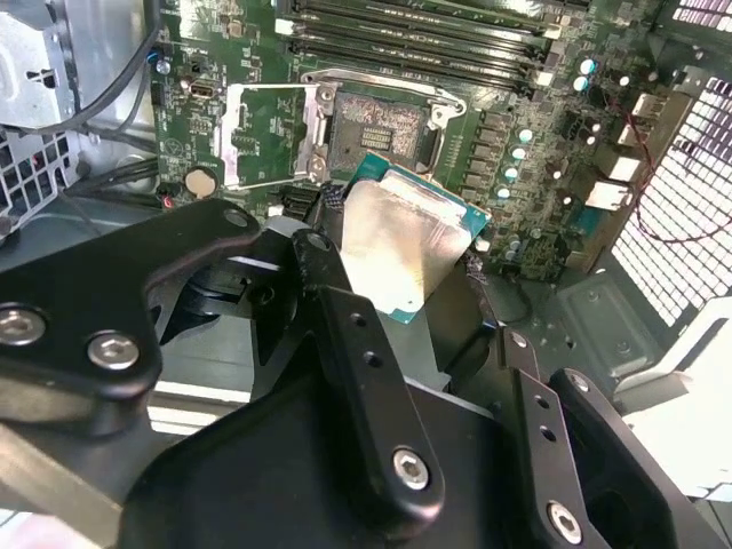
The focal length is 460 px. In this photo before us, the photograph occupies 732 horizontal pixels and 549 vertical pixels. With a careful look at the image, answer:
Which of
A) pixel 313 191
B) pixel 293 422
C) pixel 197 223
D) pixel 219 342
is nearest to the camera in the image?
pixel 293 422

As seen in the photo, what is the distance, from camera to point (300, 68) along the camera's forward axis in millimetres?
270

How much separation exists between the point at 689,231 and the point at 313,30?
0.230 m

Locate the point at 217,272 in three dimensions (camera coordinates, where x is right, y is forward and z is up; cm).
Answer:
(-3.2, 10.1, 0.0)

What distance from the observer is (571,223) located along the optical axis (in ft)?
1.072

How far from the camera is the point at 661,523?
8.0cm

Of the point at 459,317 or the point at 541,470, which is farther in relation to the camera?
the point at 459,317

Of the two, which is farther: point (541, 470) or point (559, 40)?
point (559, 40)

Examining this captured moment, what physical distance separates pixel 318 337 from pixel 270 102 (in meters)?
0.235

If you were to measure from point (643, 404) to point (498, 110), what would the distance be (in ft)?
0.608

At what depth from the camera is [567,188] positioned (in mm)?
310

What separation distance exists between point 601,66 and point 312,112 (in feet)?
0.568

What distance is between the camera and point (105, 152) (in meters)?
0.321

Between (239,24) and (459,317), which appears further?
(239,24)

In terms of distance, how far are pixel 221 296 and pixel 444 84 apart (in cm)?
22.1

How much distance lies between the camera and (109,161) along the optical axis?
324mm

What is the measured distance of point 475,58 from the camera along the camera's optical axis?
0.865 ft

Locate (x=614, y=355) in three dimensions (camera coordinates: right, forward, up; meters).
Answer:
(0.138, 0.248, -0.046)

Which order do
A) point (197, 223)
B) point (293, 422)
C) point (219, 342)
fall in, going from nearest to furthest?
1. point (293, 422)
2. point (197, 223)
3. point (219, 342)

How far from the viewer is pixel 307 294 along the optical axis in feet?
0.309

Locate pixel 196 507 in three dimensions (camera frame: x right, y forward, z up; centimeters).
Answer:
(-2.0, 5.3, -2.8)

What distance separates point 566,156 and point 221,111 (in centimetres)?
22.6

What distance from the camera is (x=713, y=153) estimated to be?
22.5 centimetres
